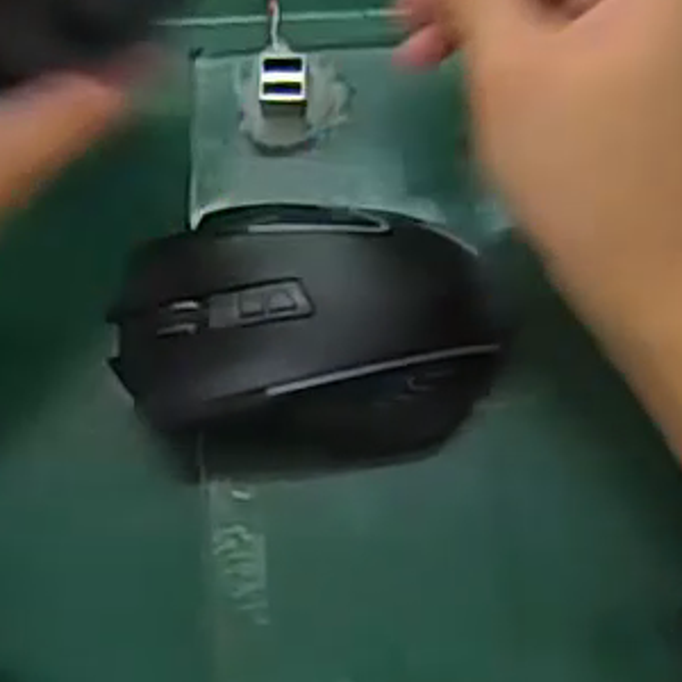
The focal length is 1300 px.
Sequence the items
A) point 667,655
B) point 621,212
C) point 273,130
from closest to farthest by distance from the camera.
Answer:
point 621,212, point 667,655, point 273,130

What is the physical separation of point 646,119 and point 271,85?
5.33 inches

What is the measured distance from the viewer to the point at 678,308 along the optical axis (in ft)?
1.101

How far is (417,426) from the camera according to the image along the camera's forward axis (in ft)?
1.313

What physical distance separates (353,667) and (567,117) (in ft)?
0.582

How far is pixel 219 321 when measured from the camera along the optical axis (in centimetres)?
38.1

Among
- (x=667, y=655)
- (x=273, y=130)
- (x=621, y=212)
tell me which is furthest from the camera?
(x=273, y=130)

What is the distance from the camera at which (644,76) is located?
33.7cm

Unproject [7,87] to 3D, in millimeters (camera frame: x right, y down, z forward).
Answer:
(-92, -70, 360)

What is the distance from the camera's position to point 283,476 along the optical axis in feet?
1.339

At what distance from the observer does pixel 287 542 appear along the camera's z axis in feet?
1.329

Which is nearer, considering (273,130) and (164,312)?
(164,312)

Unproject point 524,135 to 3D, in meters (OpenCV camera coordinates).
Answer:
(0.050, -0.056, 0.348)

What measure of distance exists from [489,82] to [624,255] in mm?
60

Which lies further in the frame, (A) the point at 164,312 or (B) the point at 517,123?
(A) the point at 164,312

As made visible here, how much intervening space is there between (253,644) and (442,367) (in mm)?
100

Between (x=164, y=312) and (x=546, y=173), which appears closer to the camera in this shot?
(x=546, y=173)

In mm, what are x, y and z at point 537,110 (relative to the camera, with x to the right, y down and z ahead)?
(53, -62, 346)

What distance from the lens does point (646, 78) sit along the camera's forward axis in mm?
337

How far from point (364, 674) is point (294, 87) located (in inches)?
7.26

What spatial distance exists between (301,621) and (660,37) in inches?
7.97

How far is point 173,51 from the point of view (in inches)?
17.33

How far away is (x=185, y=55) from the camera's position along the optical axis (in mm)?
442
